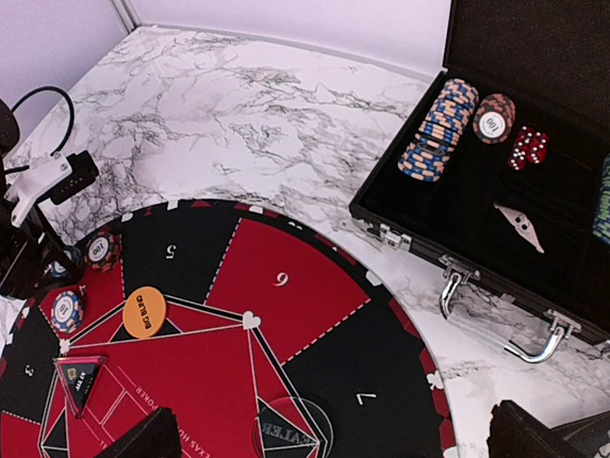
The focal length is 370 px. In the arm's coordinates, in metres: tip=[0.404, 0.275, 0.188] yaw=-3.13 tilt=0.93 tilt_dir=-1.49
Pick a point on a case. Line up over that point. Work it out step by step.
Case: at (588, 66)
Where the gripper would land: (355, 424)
Error right in the image ≈ 0.238 m
Error up in the image ≈ 0.270 m
Image right, in the arm's axes = (cos(yaw), sin(yaw)) = (cos(-3.13), sin(-3.13)) = (-1.000, -0.012)
Image up, in the arm's axes = (-sin(yaw), cos(yaw)) = (0.012, -1.000)
Move = error right * image right + error up * image up = 0.238 * (-1.000, -0.012) + 0.270 * (0.012, -1.000) = (-0.235, -0.273) m
Goal = tip + move = (0.404, 0.275) + (-0.235, -0.273) = (0.169, 0.002) m
Length of the move = sqrt((-0.235)^2 + (-0.273)^2) = 0.360 m
Already lined up (within 0.02 m)? 0.360 >= 0.02, so no
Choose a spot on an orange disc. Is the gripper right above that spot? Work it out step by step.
Orange disc: at (145, 306)
Where the gripper would land: (355, 424)
Error right in the image ≈ -0.189 m
Error up in the image ≈ 0.094 m
Image right, in the arm's axes = (cos(yaw), sin(yaw)) = (cos(-3.13), sin(-3.13)) = (-1.000, -0.012)
Image up, in the arm's axes = (-sin(yaw), cos(yaw)) = (0.012, -1.000)
Move = error right * image right + error up * image up = -0.189 * (-1.000, -0.012) + 0.094 * (0.012, -1.000) = (0.190, -0.092) m
Goal = tip + move = (0.404, 0.275) + (0.190, -0.092) = (0.594, 0.183) m
Length of the move = sqrt(0.190^2 + (-0.092)^2) = 0.211 m
Lined up (within 0.02 m)? 0.211 >= 0.02, so no
